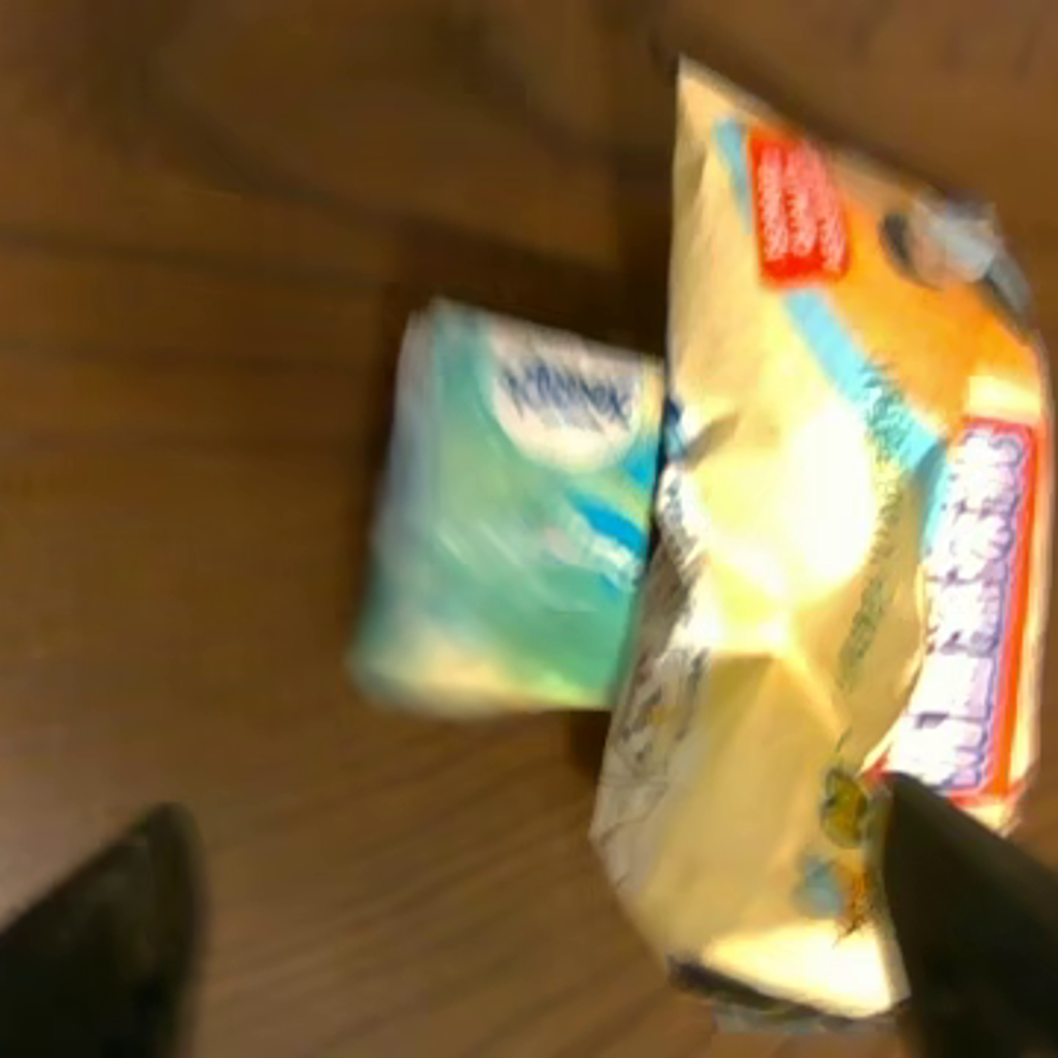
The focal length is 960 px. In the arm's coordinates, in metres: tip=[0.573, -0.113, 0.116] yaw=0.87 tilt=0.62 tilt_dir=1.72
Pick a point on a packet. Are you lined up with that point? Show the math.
Packet: pixel (853, 501)
Where the gripper would land, going straight down: (280, 699)
Gap right in the image: about 0.100 m
Gap up in the image: about 0.043 m
Image right, in the arm's axes = (cos(yaw), sin(yaw)) = (cos(0.87), sin(0.87)) = (0.645, 0.764)
Image up, in the arm's axes = (-sin(yaw), cos(yaw)) = (-0.764, 0.645)
Move = gap right * image right + gap up * image up = 0.100 * (0.645, 0.764) + 0.043 * (-0.764, 0.645) = (0.032, 0.104) m
New position = tip + move = (0.573, -0.113) + (0.032, 0.104) = (0.605, -0.009) m
Length of the move = sqrt(0.032^2 + 0.104^2) = 0.109 m
Lined up (within 0.02 m)? 0.109 >= 0.02, so no
